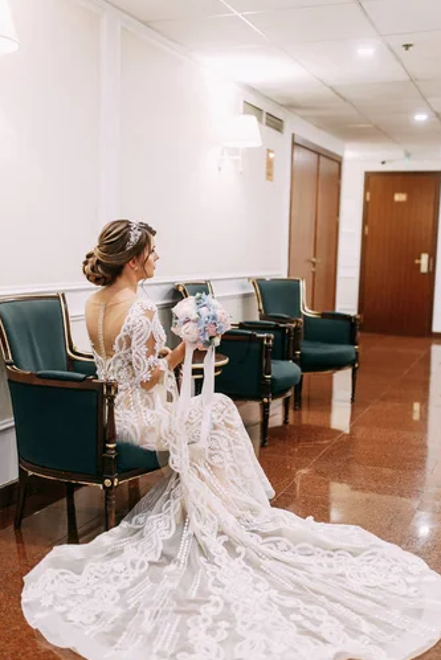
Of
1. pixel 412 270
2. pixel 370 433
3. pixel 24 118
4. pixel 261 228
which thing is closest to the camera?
pixel 24 118

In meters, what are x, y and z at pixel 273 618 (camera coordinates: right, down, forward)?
(0.17, 0.95, 2.50)

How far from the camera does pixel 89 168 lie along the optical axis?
4305 millimetres

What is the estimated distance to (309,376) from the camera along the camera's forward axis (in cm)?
782

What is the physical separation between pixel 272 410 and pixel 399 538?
2.65m

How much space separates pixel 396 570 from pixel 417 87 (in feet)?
15.3

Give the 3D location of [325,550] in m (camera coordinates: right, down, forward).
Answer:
(0.43, 0.90, 3.09)

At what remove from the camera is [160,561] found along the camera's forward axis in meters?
2.89

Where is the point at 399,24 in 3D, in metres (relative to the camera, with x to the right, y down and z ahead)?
(1.09, -1.87, 4.70)

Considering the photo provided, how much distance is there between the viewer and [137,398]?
3.23m

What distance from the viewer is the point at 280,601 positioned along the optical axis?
2625 millimetres

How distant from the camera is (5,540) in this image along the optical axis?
3.33m

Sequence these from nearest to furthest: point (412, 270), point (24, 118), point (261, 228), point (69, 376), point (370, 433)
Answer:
point (69, 376) < point (24, 118) < point (370, 433) < point (261, 228) < point (412, 270)

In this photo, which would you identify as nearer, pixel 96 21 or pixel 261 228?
pixel 96 21

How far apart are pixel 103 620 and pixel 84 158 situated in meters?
2.62

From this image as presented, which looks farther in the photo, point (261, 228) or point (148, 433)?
point (261, 228)

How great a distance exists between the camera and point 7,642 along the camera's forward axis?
8.06ft

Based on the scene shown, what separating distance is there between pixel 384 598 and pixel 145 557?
898 millimetres

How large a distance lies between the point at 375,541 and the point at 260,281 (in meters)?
3.58

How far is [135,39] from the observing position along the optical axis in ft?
15.6

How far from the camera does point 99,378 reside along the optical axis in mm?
3238

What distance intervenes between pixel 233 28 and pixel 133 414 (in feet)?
9.27

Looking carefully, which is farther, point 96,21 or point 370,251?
point 370,251
